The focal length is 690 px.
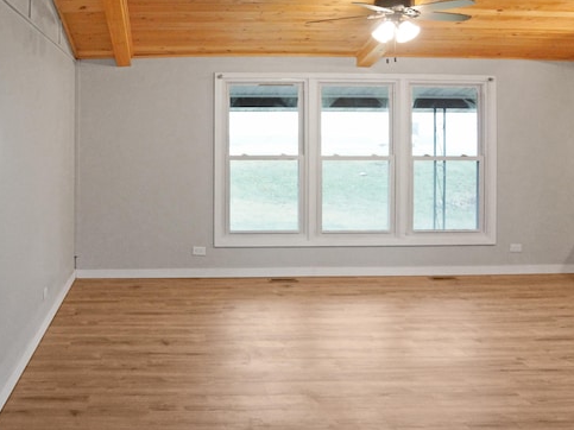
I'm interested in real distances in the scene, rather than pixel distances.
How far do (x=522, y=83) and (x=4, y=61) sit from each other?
576 cm

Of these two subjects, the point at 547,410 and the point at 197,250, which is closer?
the point at 547,410

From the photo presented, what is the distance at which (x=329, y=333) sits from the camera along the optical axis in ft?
16.5

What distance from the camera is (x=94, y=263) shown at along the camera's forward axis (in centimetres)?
736

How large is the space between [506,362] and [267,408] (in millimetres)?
1668

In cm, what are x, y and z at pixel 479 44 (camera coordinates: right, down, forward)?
(201, -178, 722)

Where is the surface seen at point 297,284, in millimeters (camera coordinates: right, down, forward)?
(110, 712, 7096)

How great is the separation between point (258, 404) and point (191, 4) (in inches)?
147

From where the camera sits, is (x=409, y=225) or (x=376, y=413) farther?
(x=409, y=225)

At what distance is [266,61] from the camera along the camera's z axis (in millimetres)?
7456

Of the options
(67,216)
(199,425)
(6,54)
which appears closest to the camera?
(199,425)

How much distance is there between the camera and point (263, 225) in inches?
301

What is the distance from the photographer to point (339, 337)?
4882 millimetres

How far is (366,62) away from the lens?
735 centimetres

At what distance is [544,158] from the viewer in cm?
774

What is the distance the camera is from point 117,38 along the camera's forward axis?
637 centimetres

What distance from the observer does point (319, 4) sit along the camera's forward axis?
5919 millimetres

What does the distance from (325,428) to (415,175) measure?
4.92 meters

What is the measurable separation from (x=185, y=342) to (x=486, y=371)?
1.99m

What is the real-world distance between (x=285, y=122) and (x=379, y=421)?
4.81 m

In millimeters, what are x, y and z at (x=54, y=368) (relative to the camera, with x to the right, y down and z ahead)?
(-1377, 910, 4099)

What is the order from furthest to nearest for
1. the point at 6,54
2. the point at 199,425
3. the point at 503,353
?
the point at 503,353 > the point at 6,54 > the point at 199,425
